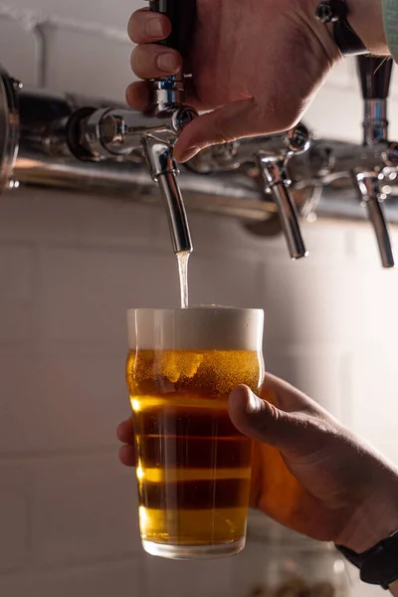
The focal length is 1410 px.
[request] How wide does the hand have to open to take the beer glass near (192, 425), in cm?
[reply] 7.2
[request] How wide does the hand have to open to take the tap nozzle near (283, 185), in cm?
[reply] 1.8
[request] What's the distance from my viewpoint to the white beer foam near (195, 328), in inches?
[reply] 33.4
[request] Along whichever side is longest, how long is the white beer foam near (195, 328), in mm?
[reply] 81
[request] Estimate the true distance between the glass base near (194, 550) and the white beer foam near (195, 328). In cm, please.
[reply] 13.9
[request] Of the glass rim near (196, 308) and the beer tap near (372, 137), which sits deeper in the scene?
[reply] beer tap
